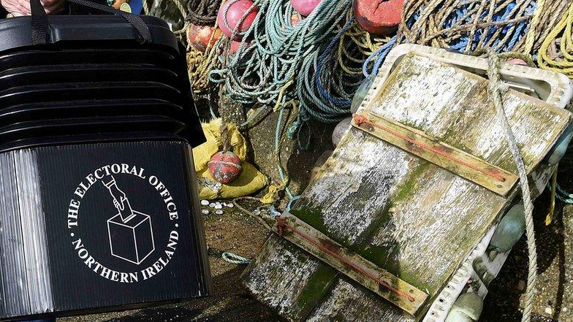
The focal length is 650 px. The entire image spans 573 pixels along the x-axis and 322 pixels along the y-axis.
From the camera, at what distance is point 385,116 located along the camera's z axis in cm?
256

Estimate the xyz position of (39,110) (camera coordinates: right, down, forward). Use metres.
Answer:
(-0.53, -0.11, 1.38)

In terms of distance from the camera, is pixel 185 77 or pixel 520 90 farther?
pixel 520 90

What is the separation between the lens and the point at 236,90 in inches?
160

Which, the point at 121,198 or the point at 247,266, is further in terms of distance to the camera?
the point at 247,266

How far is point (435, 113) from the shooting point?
2460mm

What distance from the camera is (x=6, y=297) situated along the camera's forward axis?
4.35 ft

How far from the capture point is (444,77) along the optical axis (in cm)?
250

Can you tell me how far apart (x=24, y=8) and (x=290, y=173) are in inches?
97.2

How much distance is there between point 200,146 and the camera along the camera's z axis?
3913 mm

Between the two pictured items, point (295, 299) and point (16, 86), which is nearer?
point (16, 86)

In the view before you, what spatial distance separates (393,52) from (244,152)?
159cm

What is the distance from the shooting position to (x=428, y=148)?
7.88 ft

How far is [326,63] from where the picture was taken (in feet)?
11.7

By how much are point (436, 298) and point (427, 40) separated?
4.12ft

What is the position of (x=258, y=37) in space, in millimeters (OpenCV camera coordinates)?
(-170, -746, 3921)

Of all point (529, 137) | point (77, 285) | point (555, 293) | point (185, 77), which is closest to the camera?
point (77, 285)

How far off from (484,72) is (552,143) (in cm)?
43

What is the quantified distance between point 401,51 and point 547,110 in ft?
2.17

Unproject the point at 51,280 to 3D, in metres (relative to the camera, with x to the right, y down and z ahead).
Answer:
(-0.47, 0.24, 1.30)

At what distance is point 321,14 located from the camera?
3.48 meters

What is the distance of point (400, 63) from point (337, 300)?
38.5 inches

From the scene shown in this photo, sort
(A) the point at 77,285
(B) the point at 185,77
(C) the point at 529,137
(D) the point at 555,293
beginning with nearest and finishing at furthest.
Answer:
(A) the point at 77,285, (B) the point at 185,77, (C) the point at 529,137, (D) the point at 555,293
